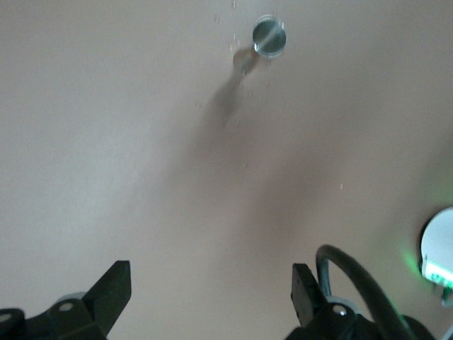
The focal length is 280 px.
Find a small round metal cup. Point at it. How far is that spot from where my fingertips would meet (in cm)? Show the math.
Where the fingertips would meet: at (211, 276), depth ≈ 16.4 cm
Small round metal cup: at (269, 37), depth ≈ 36.4 cm
Forward = object depth - fingertip depth = 36.4 - 16.4 = 20.0 cm
Right of the fingertips ≈ 6.4 cm
Down from the fingertips ≈ -24.3 cm
Straight-line distance = √(forward² + right² + down²) = √(20.0² + 6.4² + (-24.3)²) = 32.1 cm
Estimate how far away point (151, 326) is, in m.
0.493
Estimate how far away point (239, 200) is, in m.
0.500
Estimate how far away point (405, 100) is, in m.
0.549
